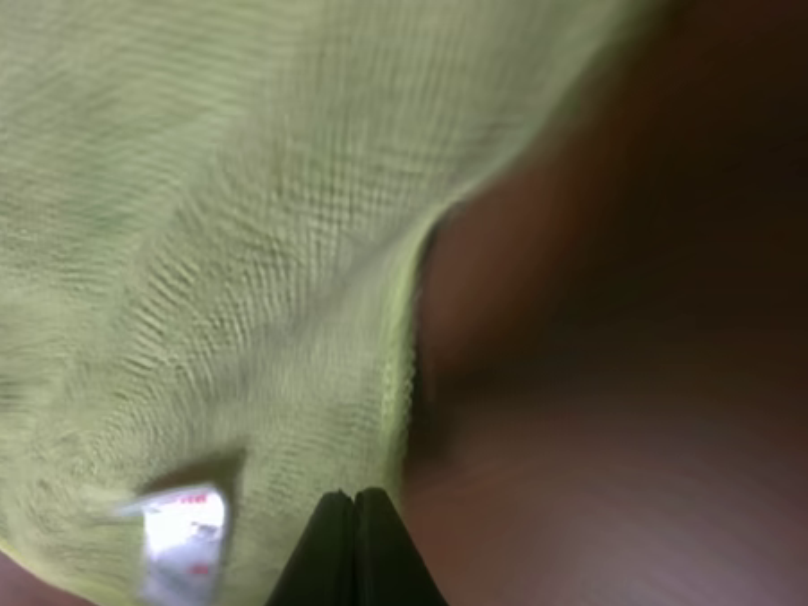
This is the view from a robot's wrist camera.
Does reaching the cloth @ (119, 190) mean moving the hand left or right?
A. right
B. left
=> B
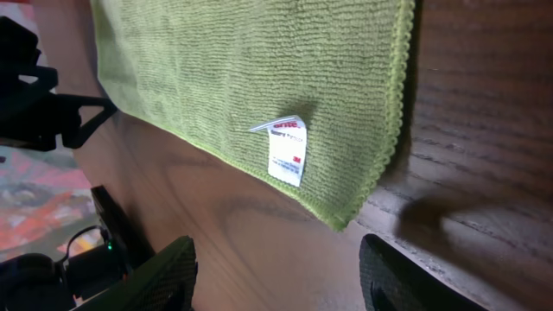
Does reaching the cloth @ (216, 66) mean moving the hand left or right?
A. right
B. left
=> B
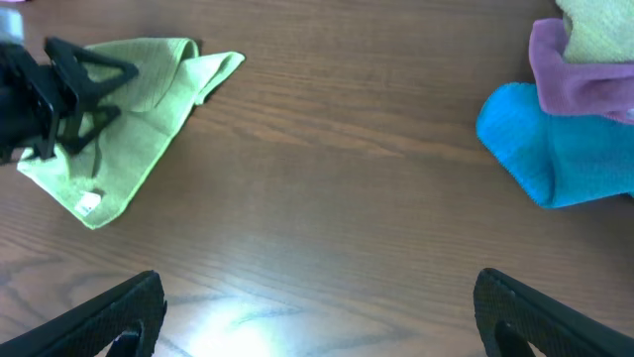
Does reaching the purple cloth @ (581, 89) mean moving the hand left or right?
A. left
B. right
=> B
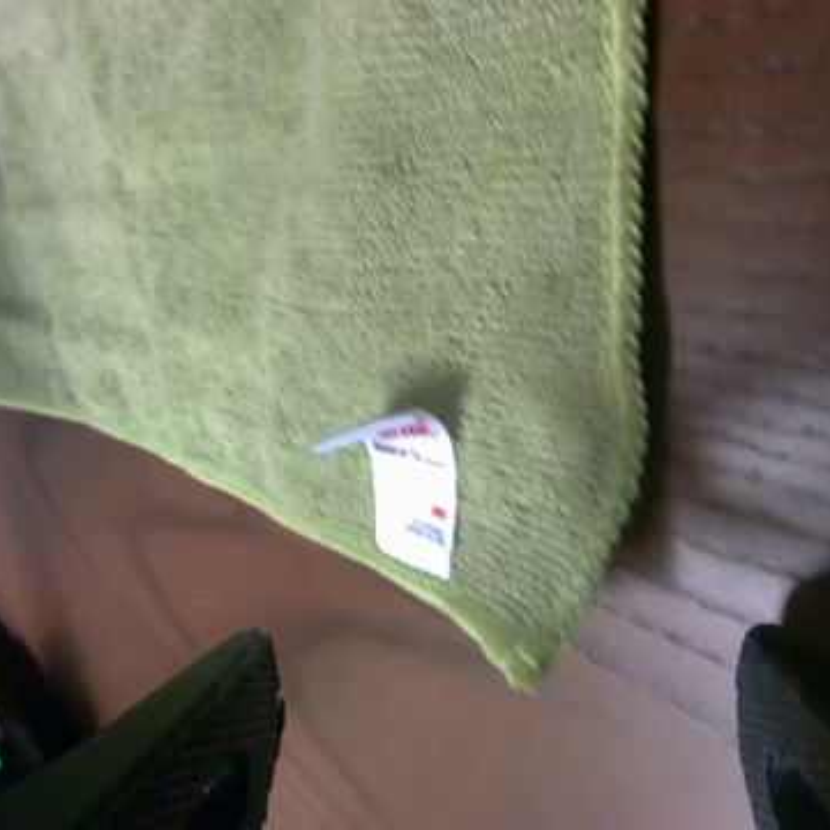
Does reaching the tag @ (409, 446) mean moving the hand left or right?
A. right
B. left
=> B
